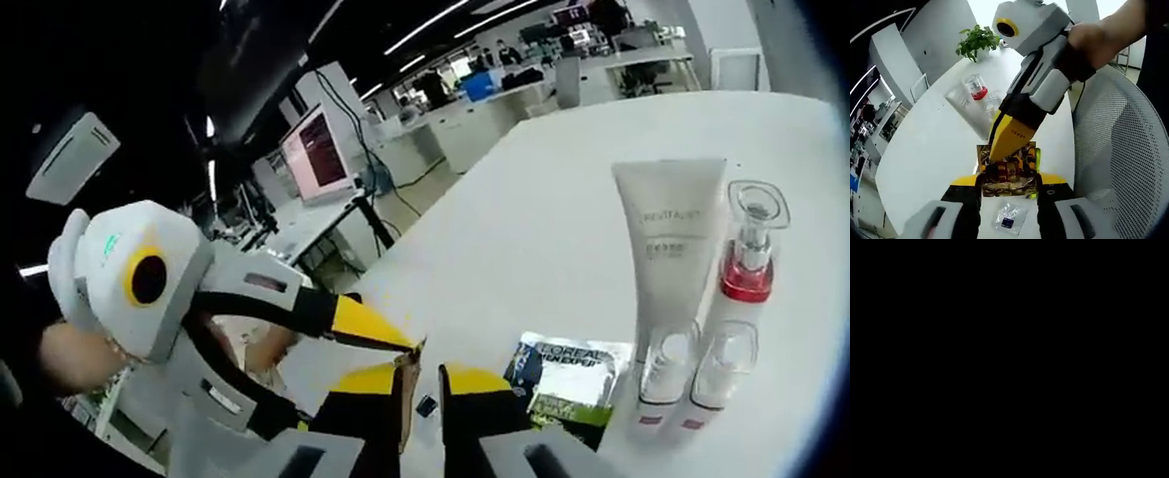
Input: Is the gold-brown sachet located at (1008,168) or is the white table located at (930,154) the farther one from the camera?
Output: Probably the white table.
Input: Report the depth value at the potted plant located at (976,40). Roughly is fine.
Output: Estimated at 30 inches.
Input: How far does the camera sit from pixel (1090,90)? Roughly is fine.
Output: I'd estimate 9 inches.
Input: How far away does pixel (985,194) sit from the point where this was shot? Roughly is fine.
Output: 4 inches or so.
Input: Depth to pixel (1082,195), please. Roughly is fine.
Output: 7 inches, roughly.
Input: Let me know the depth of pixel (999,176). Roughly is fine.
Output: It's roughly 5 inches from the lens.
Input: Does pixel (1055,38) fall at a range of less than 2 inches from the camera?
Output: No.
